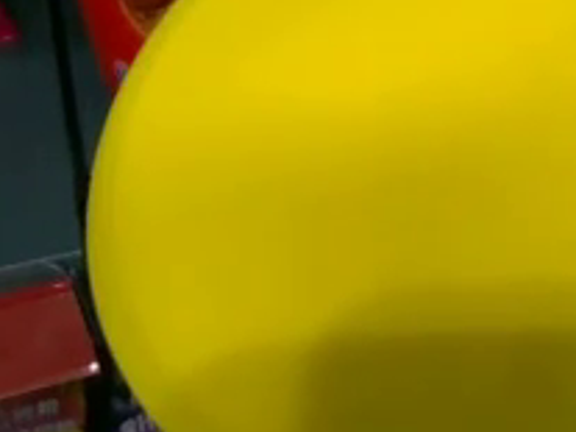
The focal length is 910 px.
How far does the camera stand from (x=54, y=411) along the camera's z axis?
77.0cm

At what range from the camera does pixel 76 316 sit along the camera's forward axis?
0.355 meters

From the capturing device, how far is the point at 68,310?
0.353 meters

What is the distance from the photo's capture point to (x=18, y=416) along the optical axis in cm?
76.8

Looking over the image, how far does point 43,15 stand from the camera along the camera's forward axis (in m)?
0.472

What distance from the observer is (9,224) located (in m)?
0.374
